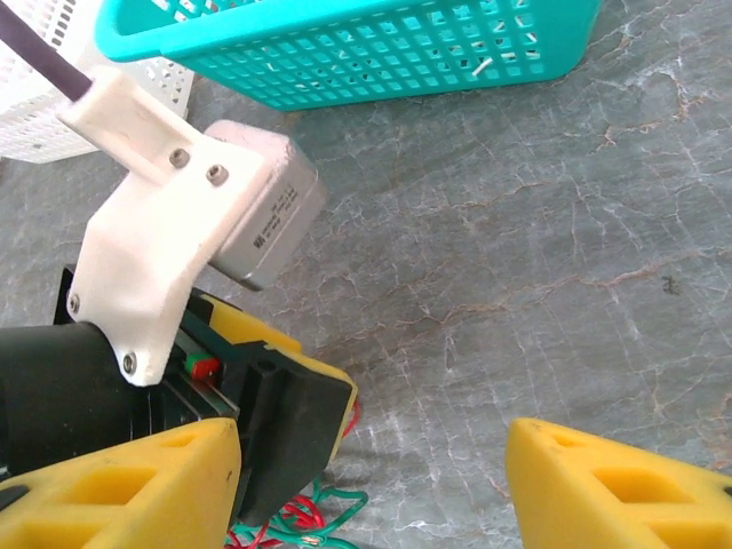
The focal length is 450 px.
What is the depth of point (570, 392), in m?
0.184
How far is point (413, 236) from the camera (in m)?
0.236
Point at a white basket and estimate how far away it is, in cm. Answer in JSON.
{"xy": [31, 132], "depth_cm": 32.2}
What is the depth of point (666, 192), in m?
0.190
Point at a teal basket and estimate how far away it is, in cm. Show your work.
Location: (291, 54)
Endpoints: (106, 54), (581, 54)
Span in pixels = 581 - 106 = 475 px
Actual span ≈ 22.8 cm
Depth = focal length × actual span / span in pixels = 450 × 22.8 / 475 = 21.6 cm
